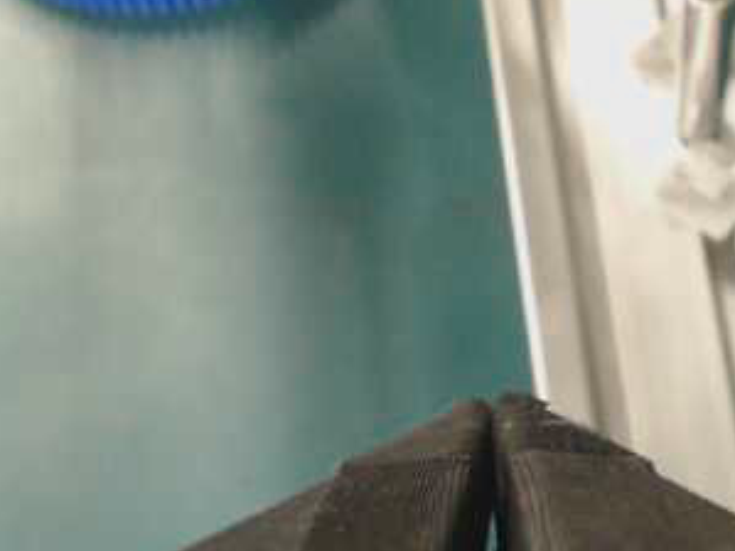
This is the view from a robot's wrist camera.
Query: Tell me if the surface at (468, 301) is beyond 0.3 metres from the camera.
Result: yes
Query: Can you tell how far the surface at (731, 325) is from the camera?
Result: 0.350 metres
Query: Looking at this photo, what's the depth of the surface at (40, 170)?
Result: 0.414 metres
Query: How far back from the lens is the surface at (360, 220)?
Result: 0.393 metres
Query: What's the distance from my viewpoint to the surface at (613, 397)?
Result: 0.349 metres
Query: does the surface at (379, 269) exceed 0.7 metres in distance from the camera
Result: no
